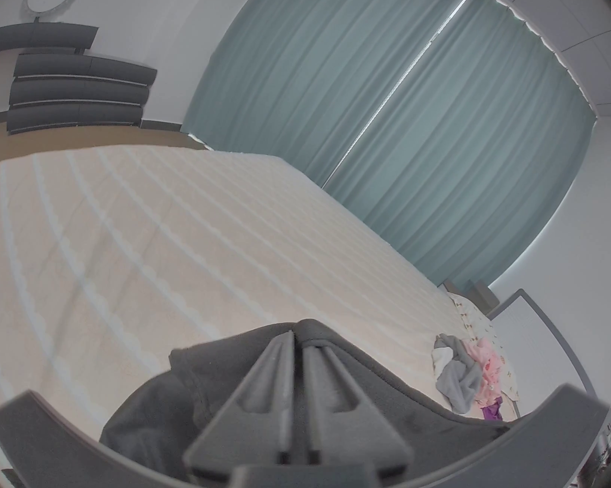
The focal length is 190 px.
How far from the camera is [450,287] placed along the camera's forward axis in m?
1.411

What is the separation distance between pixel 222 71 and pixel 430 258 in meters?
2.481

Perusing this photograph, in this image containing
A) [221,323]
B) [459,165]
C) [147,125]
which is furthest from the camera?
[147,125]

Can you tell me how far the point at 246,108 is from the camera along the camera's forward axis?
140.6 cm

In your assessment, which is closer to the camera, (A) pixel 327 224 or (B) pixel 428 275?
(A) pixel 327 224

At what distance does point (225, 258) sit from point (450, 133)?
1.587 m

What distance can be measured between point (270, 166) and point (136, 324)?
882 mm

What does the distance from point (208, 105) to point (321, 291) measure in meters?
2.053

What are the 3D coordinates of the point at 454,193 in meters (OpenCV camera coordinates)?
(1.104, -0.362, 1.193)

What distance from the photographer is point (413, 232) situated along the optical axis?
1393mm

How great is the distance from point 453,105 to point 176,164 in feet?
5.484

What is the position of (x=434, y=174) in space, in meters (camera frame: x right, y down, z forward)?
(0.930, -0.491, 1.195)

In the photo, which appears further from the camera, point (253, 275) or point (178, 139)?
point (178, 139)

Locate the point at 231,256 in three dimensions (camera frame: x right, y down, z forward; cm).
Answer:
(-13.1, 2.3, 32.8)

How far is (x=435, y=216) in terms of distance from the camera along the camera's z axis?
1302mm

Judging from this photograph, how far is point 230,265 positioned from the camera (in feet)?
1.026

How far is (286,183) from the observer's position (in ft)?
2.761

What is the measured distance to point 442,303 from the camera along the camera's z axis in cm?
93.5

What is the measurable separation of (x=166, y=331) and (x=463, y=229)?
1775 millimetres

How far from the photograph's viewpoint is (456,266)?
138.3 centimetres

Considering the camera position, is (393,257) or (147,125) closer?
(393,257)

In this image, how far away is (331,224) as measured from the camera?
777mm

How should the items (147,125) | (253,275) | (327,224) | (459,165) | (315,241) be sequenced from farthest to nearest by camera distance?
(147,125)
(459,165)
(327,224)
(315,241)
(253,275)
